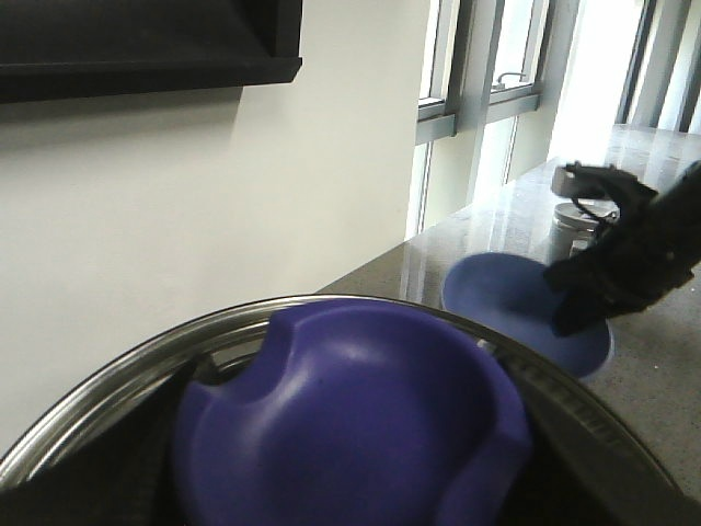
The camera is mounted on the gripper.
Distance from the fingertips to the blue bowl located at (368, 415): 2.2 cm.
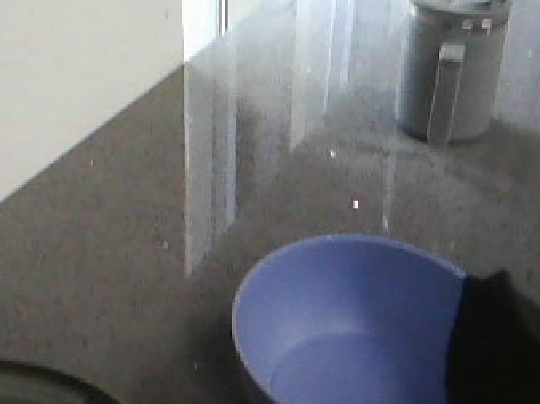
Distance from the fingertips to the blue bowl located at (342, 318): 40.5 cm.
